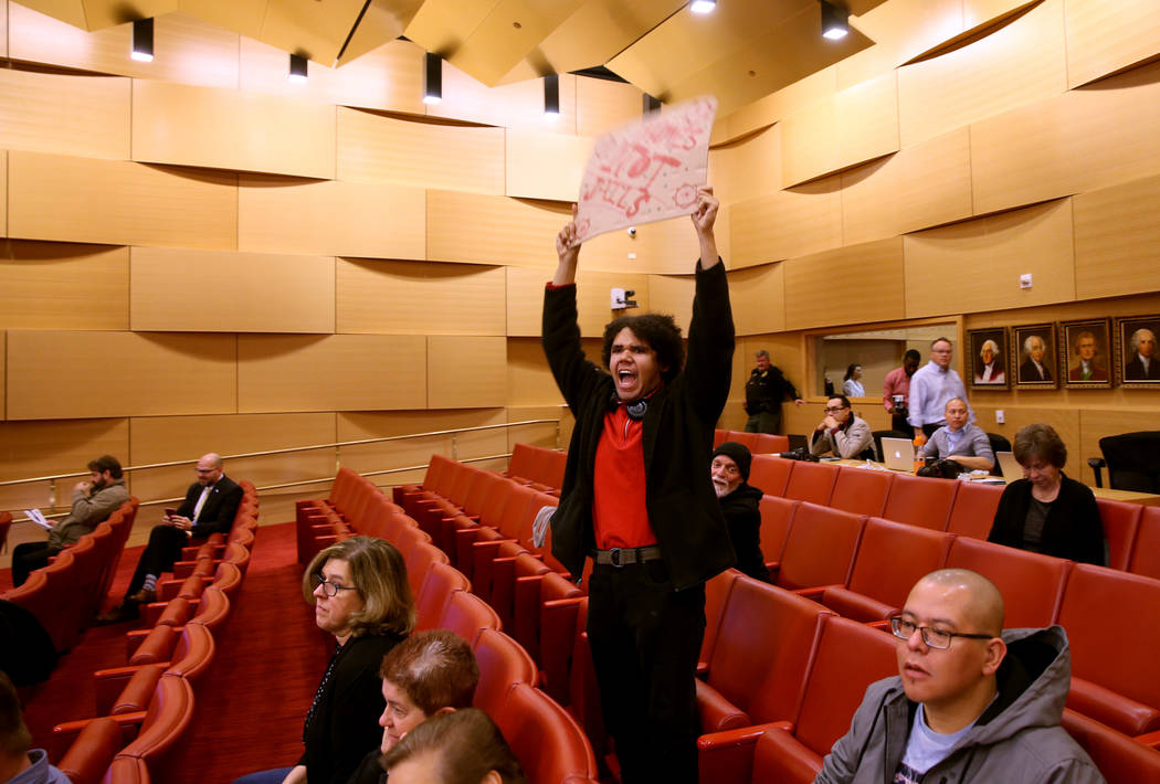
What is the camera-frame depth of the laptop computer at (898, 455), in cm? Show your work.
Edge pixels: (899, 438), (899, 471)
Actual size across the line of sight ~ 19.5 cm
Size in the image = 471 - 438 = 33 px
Focal length ~ 730 px
Depth = focal length * actual size / size in the image = 730 * 19.5 / 33 = 431.4 cm
